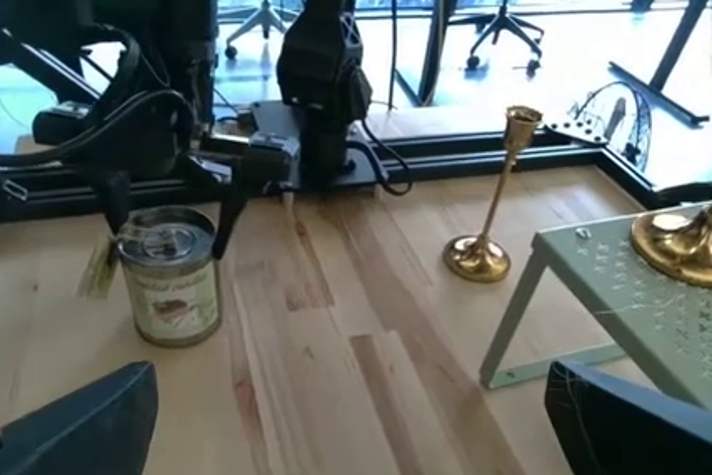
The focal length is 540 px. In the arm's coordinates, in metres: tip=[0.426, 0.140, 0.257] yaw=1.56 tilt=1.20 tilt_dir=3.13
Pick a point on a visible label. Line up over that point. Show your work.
Visible label: pixel (174, 302)
Spot straight below the gripper: below the image
Error right in the image ≈ -0.124 m
Error up in the image ≈ 0.246 m
Image right, in the arm's axes = (cos(yaw), sin(yaw)) = (cos(1.56), sin(1.56)) = (0.011, 1.000)
Image up, in the arm's axes = (-sin(yaw), cos(yaw)) = (-1.000, 0.011)
Move = error right × image right + error up × image up = -0.124 × (0.011, 1.000) + 0.246 × (-1.000, 0.011) = (-0.247, -0.121) m
Target = tip + move = (0.426, 0.140) + (-0.247, -0.121) = (0.179, 0.019) m
Length of the move = √((-0.247)² + (-0.121)²) = 0.275 m
Lined up before the move (within 0.02 m)? 0.275 ≥ 0.02, so no
